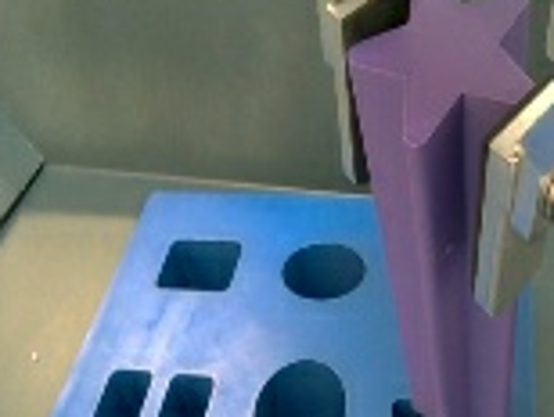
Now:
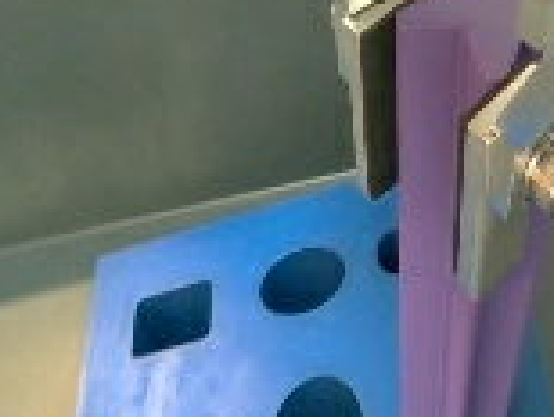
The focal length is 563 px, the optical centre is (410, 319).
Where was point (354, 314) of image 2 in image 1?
[363, 317]
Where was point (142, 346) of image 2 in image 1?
[166, 280]
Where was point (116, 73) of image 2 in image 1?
[209, 41]
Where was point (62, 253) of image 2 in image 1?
[130, 188]
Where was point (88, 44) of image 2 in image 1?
[190, 8]
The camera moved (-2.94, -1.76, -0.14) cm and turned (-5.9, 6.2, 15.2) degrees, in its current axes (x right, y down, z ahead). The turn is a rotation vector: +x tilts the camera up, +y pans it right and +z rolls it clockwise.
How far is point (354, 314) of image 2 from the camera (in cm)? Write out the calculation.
Match in image 1: (363, 317)
Lens distortion: small
Without the rotation = (363, 317) rotated by (5.9, -6.2, -15.2) degrees = (295, 280)
Shift in x = 295 - 354 = -59 px
Pixels from centre = 295 - 410 = -115 px
Depth = (focal length * move right - pixels from centre * move ahead) / shift = (563 * (-2.94) - (-115) * (-0.14)) / (-59) = (-1655.22 - 16.1) / (-59) = -1671.32 / (-59) = 28.3 cm
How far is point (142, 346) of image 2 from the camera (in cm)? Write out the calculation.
Match in image 1: (166, 280)
Lens distortion: small, but non-square pixels can throw off triangulation
Depth ≈ 30.3 cm
